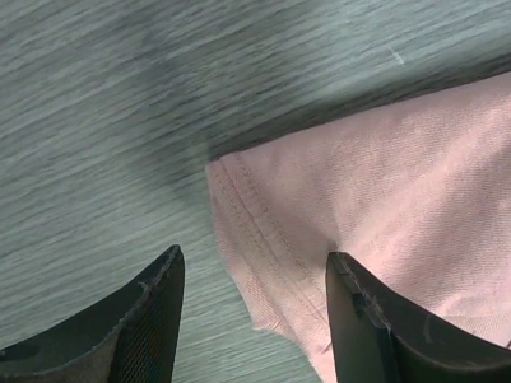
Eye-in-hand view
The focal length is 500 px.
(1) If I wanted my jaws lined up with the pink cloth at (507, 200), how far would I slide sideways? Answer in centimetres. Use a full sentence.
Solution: The left/right displacement of the pink cloth at (507, 200) relative to the tool tip is 7.1 cm right.
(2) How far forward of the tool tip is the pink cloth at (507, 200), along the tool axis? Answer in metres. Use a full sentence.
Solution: The along-axis distance from the fingertips to the pink cloth at (507, 200) works out to 0.007 m.
